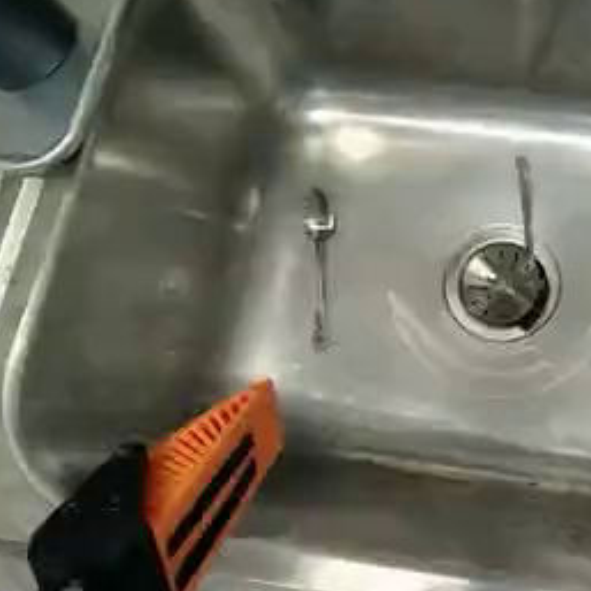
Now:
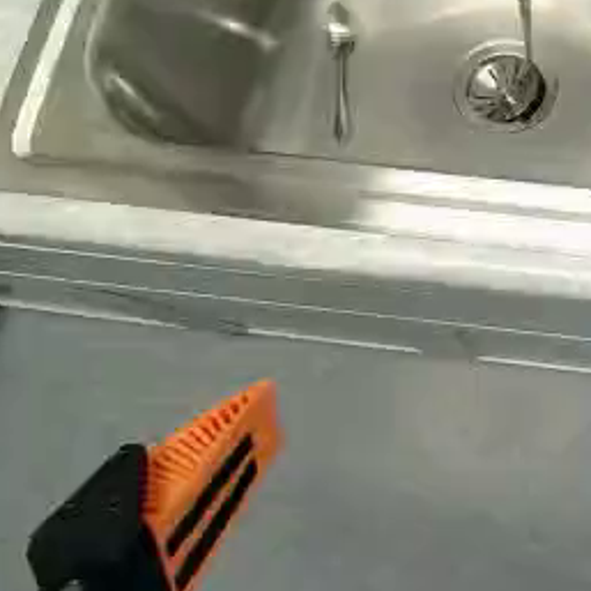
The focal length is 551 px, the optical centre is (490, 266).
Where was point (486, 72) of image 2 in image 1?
[481, 260]
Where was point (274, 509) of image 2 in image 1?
out of view
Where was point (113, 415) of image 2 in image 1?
hidden
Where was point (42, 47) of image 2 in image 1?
out of view
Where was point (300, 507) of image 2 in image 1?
out of view
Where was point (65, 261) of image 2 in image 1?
out of view
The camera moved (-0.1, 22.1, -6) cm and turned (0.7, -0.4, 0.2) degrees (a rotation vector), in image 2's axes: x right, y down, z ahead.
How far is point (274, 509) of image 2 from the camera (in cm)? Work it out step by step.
Same point in image 1: out of view, so can't triangulate
Depth ≈ 110.8 cm
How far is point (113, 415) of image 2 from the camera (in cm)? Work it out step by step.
Same point in image 1: hidden, so can't triangulate
Depth ≈ 115.3 cm
